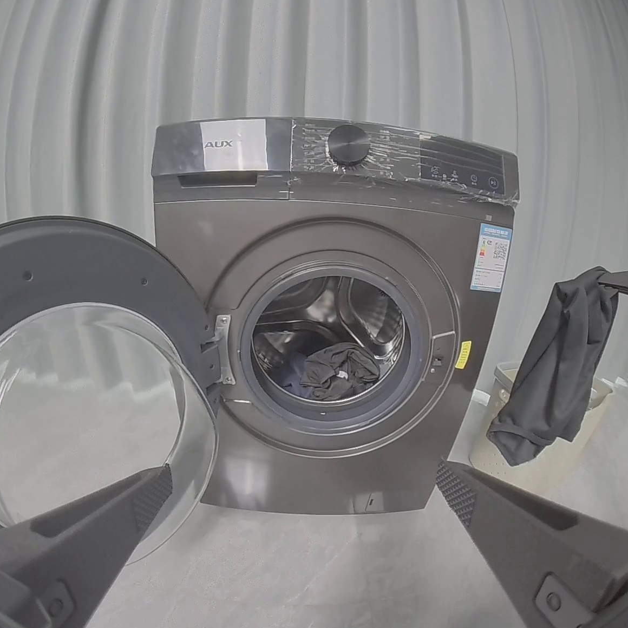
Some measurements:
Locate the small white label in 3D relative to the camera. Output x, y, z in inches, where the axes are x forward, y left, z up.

(15.6, -12.8, 5.7)

